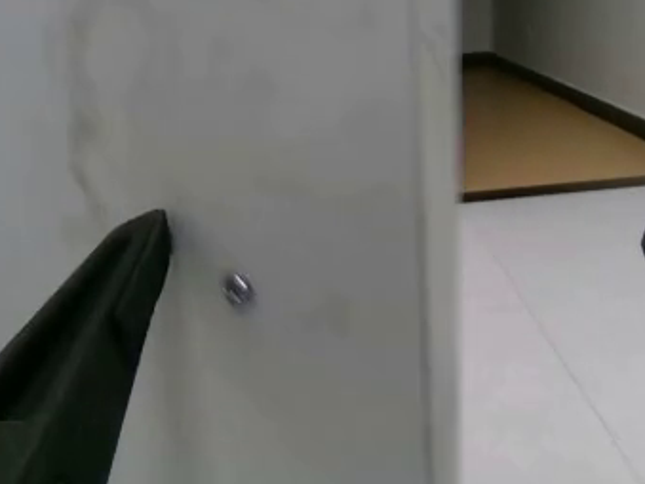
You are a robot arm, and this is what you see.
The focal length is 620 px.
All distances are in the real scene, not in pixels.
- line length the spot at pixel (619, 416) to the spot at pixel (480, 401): 21.7 cm
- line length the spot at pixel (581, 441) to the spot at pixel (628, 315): 39.3 cm
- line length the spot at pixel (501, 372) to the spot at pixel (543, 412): 11.1 cm
